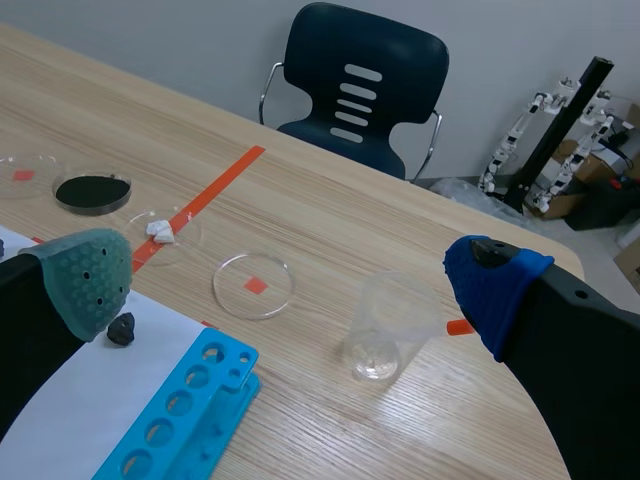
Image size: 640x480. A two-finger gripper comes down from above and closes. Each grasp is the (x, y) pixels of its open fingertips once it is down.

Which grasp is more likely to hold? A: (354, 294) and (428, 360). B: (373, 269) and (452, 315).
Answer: A

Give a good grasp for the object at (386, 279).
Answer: [[351, 300], [434, 351]]

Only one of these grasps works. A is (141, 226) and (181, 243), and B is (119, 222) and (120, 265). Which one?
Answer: A

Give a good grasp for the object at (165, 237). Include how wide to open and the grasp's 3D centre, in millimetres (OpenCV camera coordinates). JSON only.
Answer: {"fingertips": [[159, 215], [165, 255]], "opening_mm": 68, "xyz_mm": [-195, -4, 463]}

